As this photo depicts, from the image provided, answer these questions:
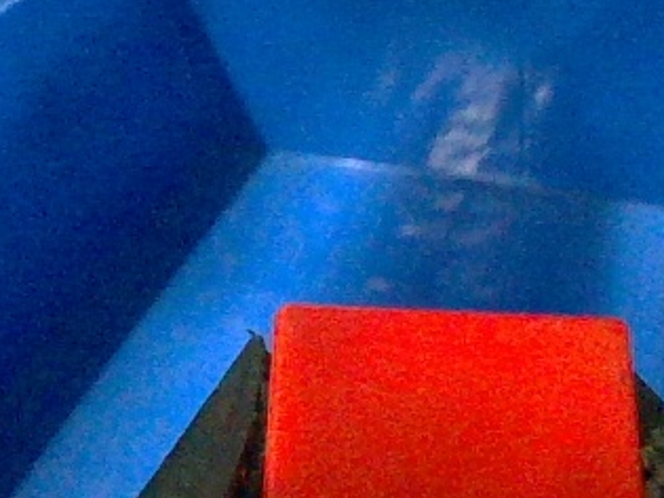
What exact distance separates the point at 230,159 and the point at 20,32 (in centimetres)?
18.7

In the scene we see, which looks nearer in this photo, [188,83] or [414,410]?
[414,410]

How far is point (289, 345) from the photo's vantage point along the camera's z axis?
0.083 metres

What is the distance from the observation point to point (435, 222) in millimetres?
506

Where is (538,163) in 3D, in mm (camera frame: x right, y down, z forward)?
(123, -51, 501)

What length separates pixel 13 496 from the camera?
0.409m

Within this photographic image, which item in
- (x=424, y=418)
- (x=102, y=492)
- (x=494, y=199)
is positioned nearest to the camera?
(x=424, y=418)

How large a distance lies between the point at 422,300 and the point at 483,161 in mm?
106

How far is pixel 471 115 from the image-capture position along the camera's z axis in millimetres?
499

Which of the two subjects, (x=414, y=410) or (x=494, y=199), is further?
(x=494, y=199)

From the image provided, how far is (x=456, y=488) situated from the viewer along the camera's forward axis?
7.6cm

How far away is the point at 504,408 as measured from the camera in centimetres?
8.0

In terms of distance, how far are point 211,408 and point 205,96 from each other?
19.63 inches

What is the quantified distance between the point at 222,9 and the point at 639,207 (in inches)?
10.94

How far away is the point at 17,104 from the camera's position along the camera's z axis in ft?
1.398

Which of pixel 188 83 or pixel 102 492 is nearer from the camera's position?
pixel 102 492

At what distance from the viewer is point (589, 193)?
49.9 cm

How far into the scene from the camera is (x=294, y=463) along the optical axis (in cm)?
7.8

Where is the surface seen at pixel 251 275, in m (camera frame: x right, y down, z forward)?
(-0.046, 0.015, 0.495)

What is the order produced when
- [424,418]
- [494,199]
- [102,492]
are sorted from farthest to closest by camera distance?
[494,199] > [102,492] > [424,418]

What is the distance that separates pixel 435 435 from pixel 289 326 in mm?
17

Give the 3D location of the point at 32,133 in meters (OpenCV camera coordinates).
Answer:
(-0.155, -0.060, 0.439)
